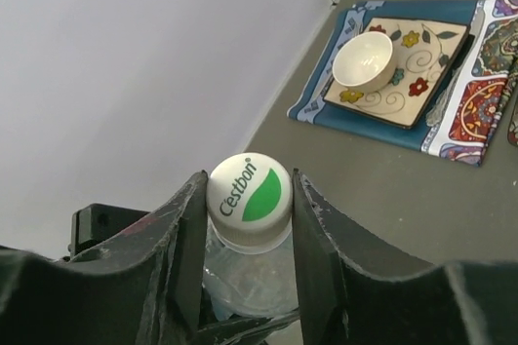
Right or left: which way would the patterned placemat at (455, 128) need to move to be horizontally centred in the frame? Left.
In the image, to move the white cap at (249, 186) to the patterned placemat at (455, 128), is the direction down or up? Up.
Using the patterned placemat at (455, 128) as the anchor, say whether the green leaf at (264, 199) is right or left of it in the image. Left.
